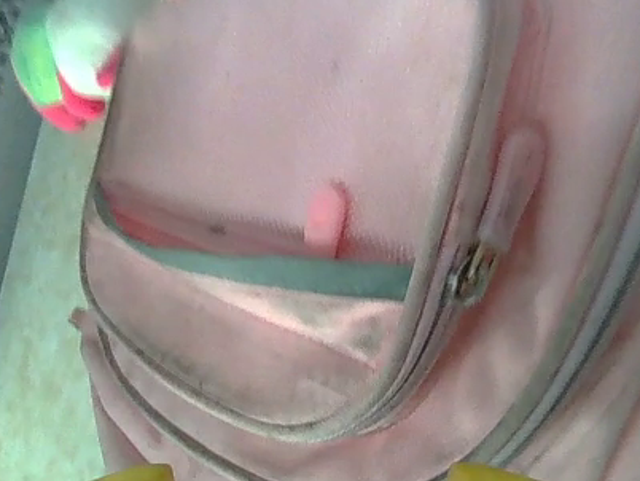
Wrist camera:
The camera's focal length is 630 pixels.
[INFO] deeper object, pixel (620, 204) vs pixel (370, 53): pixel (370, 53)
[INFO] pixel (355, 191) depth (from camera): 17.4 cm
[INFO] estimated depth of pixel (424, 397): 15.9 cm
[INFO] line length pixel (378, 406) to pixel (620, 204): 7.3 cm
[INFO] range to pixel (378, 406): 15.6 cm
